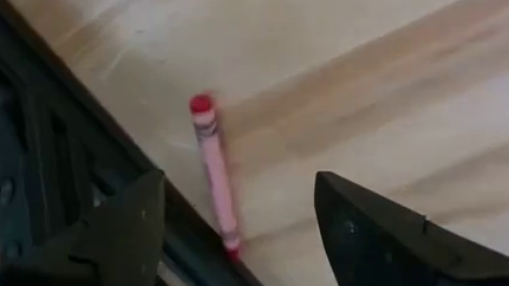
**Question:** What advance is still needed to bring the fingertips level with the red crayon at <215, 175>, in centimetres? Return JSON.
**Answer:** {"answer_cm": 4.7}

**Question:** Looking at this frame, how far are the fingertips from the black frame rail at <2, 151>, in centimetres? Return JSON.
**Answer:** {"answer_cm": 7.6}

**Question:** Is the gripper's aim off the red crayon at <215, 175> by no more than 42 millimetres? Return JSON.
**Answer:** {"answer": true}

